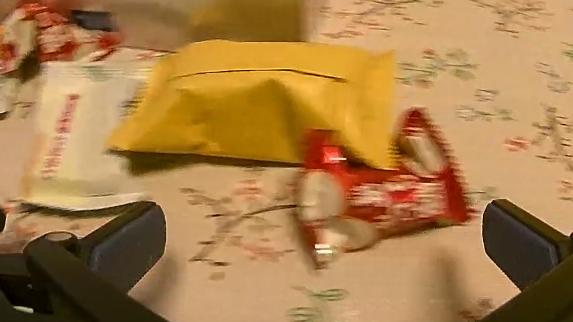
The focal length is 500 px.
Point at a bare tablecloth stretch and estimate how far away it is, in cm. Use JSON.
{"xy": [529, 8], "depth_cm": 31.1}
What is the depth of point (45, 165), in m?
0.191
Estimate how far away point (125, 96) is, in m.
0.224
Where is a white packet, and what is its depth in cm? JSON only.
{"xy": [72, 137], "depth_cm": 20.6}
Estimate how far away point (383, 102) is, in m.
0.202
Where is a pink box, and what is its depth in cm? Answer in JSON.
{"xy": [167, 8], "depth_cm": 25.0}
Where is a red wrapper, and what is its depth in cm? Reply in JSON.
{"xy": [382, 190], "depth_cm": 17.4}
